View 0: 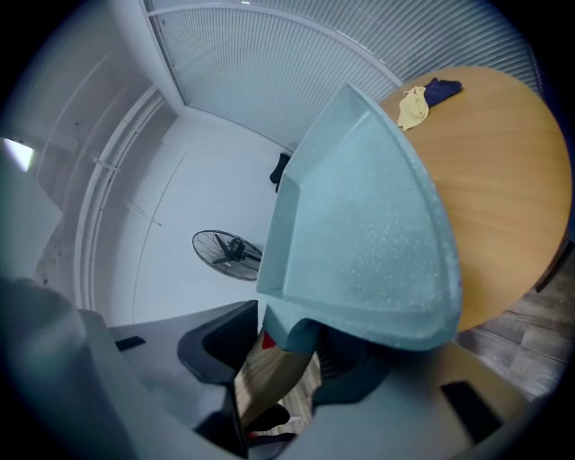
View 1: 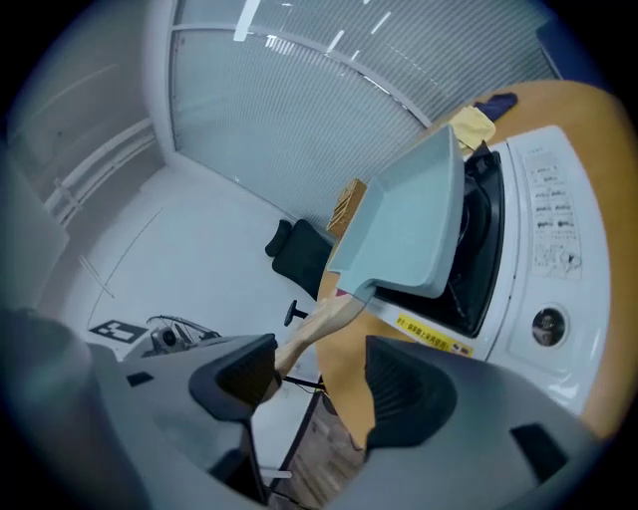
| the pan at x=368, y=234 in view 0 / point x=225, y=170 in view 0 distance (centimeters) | 158 |
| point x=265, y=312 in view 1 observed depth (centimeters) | 115 |
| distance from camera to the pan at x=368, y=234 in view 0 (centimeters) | 10 |
